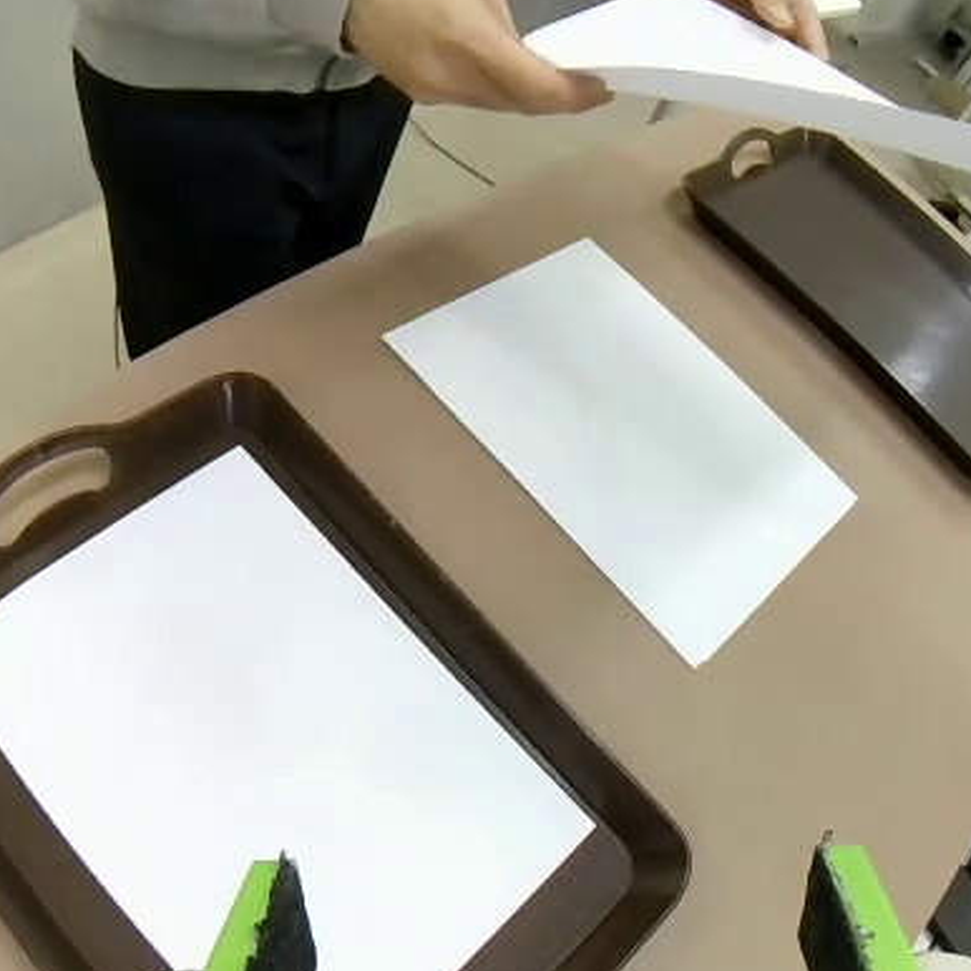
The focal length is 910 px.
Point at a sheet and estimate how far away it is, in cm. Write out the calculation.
Pixel: (632, 433)
Edges: (494, 284), (776, 585)
Apparent size = √((776 − 494)² + (585 − 284)²) = 412 px
Physical size ≈ 29.3 cm
Distance from the camera = focal length × physical size ÷ apparent size = 910 × 29.3 ÷ 412 = 64.7 cm
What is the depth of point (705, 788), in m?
0.510
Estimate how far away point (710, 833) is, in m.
0.498
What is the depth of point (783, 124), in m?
0.895
